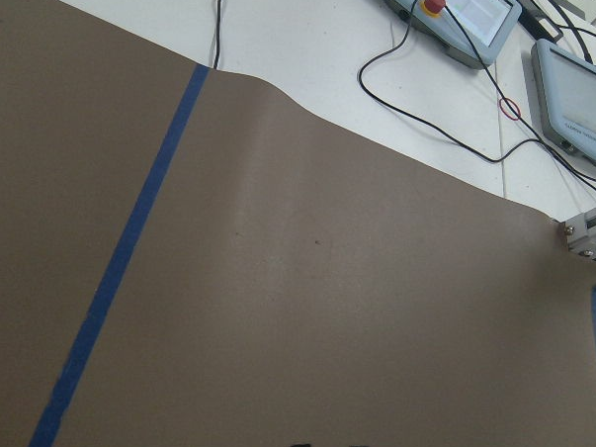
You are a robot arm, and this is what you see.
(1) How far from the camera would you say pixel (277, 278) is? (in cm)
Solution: 30.9
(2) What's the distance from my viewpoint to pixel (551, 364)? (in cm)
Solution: 37.1
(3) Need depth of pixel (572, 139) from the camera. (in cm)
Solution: 68.7
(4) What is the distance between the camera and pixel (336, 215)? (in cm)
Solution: 35.3
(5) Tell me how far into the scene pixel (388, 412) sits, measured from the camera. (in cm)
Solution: 29.8
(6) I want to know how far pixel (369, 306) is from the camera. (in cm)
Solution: 32.8
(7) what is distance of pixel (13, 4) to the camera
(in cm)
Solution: 32.2
